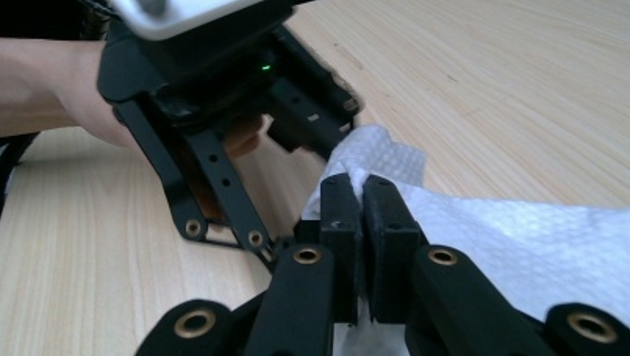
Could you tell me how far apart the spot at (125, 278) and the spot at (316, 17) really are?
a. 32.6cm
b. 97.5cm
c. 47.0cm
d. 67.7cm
a

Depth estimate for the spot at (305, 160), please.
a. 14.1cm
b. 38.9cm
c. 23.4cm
c

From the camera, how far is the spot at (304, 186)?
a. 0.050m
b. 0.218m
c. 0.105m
b

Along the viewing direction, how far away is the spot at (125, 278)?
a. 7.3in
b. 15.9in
a

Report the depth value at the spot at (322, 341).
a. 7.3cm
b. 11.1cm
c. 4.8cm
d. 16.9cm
c

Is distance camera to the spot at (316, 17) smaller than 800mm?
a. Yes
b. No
a

